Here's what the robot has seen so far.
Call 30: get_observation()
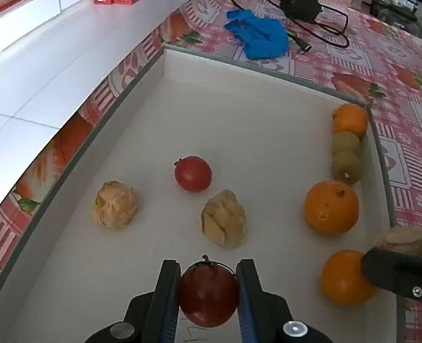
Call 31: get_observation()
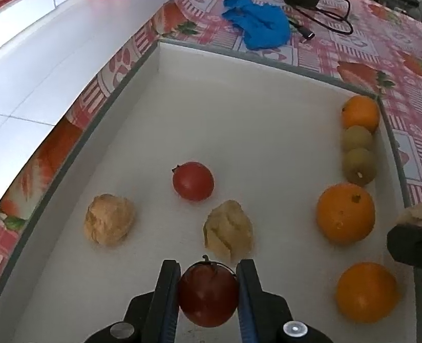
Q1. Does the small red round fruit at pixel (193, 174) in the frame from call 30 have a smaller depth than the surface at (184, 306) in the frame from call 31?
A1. No

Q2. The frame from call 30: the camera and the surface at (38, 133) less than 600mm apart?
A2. No

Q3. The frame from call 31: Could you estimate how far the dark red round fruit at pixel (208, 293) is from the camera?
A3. Roughly 102mm

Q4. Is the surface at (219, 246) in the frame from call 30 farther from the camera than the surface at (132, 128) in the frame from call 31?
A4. No

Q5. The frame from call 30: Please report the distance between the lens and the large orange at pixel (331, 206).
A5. Roughly 187mm

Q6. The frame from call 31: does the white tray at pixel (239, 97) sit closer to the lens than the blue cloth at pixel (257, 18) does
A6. Yes

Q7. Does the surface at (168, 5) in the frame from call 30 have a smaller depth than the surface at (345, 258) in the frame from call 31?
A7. No

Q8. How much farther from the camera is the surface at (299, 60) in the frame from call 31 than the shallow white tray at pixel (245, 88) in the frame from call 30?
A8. 45mm

